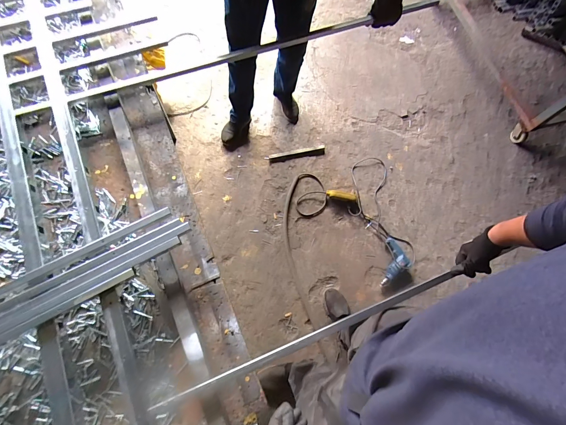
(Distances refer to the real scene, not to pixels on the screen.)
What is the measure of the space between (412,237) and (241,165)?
40.88 inches

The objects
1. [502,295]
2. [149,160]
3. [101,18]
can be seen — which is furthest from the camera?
[101,18]

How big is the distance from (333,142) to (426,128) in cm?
62.6

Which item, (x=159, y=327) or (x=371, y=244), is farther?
(x=371, y=244)

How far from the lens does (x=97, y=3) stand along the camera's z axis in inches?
44.74

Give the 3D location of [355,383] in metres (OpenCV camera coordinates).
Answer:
(0.136, 0.319, 0.551)

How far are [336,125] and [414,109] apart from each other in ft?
1.827

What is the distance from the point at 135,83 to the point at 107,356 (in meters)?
0.822

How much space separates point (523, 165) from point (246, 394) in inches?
81.62

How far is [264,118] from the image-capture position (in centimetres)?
184.7

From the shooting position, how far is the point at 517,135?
1845mm

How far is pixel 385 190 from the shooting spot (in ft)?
5.574

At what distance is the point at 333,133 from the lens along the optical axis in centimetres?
180.9

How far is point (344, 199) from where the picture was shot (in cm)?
164.3

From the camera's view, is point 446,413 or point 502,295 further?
point 502,295

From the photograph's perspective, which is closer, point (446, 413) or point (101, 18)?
point (446, 413)

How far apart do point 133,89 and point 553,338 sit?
1.177m

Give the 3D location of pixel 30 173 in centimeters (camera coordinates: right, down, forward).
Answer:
(-75.2, -11.5, 87.7)

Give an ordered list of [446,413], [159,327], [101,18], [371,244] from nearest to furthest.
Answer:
[446,413]
[159,327]
[101,18]
[371,244]

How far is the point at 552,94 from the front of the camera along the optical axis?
6.884 ft

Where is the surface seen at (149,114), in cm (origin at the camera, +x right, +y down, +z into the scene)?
(-43.5, -31.9, 96.2)

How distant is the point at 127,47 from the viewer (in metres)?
1.067

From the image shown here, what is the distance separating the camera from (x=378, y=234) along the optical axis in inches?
63.20
